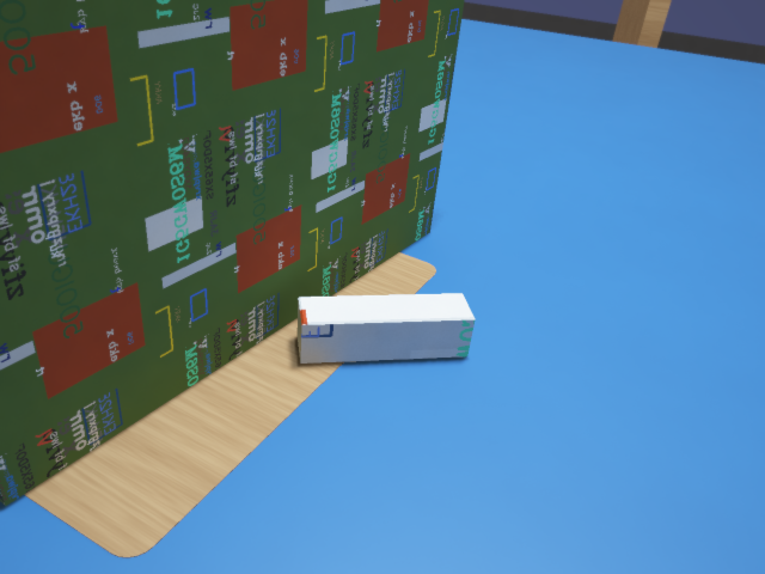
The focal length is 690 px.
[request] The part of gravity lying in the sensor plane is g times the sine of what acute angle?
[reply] 57°
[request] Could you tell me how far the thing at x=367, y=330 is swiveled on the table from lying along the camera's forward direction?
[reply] 77°
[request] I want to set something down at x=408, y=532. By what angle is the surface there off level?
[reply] 0°
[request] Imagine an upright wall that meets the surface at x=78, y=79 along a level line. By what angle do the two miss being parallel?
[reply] 0°
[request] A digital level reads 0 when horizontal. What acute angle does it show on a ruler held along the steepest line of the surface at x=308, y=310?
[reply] 1°
